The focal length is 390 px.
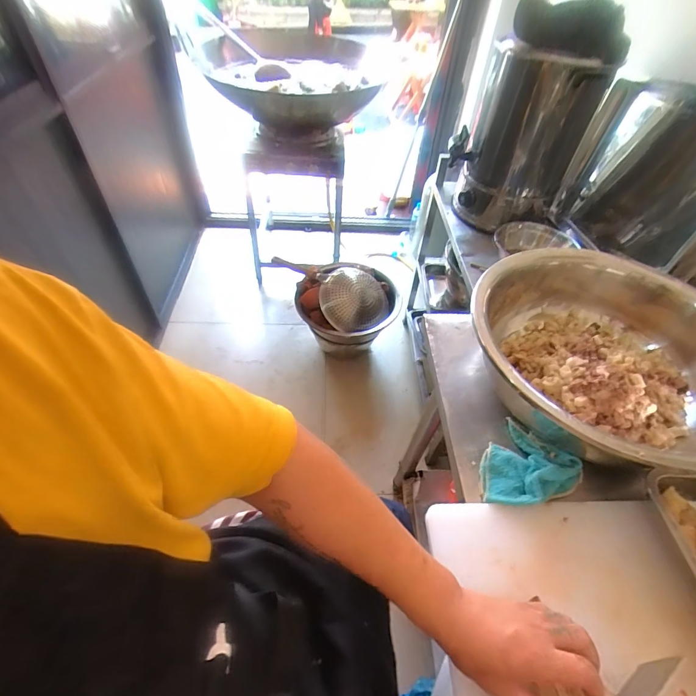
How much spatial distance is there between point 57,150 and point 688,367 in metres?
1.475

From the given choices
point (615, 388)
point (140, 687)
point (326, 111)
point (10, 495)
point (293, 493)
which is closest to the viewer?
point (10, 495)

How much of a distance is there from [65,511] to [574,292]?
75.7cm

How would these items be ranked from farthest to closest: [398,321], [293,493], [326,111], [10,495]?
[398,321], [326,111], [293,493], [10,495]

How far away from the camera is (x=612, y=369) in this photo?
23.13 inches

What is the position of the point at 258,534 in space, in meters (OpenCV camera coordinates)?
(-0.113, 0.237, 0.492)

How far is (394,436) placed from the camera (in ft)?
4.715

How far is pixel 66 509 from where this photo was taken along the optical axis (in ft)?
0.628

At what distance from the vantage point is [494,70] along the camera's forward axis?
3.400 ft

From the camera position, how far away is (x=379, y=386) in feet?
5.300

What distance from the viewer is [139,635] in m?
0.213

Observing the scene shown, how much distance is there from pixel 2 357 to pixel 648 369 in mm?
826

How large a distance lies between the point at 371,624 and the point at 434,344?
448 mm

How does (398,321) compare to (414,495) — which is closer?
(414,495)

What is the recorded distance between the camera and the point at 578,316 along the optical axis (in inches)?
29.74

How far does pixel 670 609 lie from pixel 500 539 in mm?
187

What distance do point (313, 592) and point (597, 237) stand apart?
4.467 ft

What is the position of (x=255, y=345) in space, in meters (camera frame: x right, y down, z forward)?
(-0.424, -0.010, 1.769)

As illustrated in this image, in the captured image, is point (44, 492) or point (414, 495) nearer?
point (44, 492)

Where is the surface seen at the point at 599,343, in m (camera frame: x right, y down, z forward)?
(0.417, -0.008, 0.643)

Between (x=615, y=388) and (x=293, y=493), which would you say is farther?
(x=615, y=388)

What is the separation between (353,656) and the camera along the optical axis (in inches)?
17.75

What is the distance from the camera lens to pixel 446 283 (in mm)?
1456
